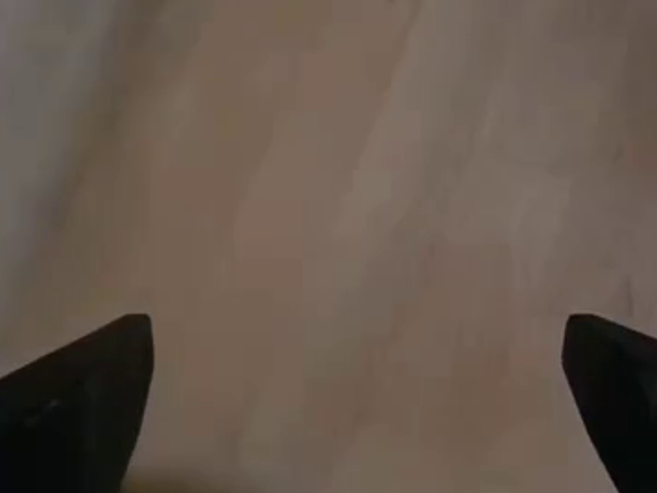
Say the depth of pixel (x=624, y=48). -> 24.3 cm
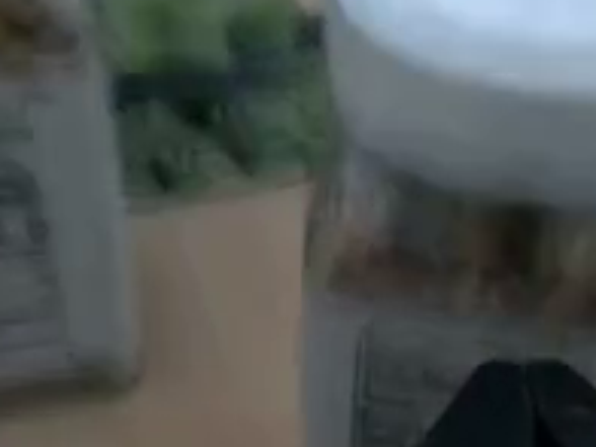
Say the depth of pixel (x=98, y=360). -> 18.7 cm
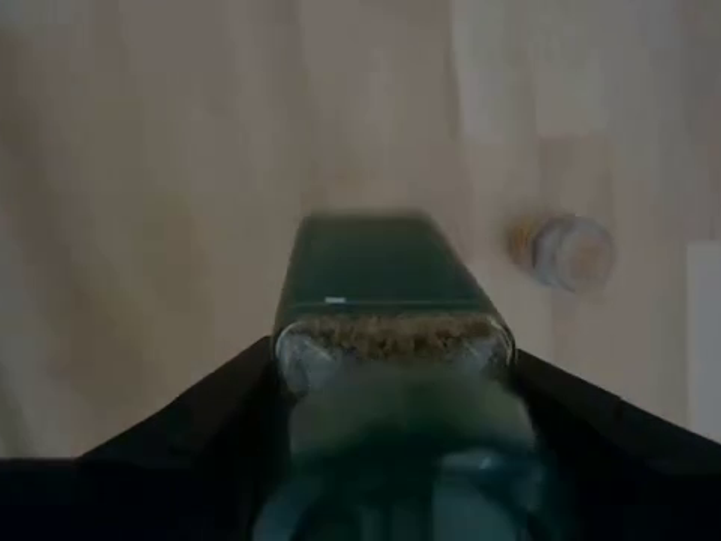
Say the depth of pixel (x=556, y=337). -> 31.8 cm
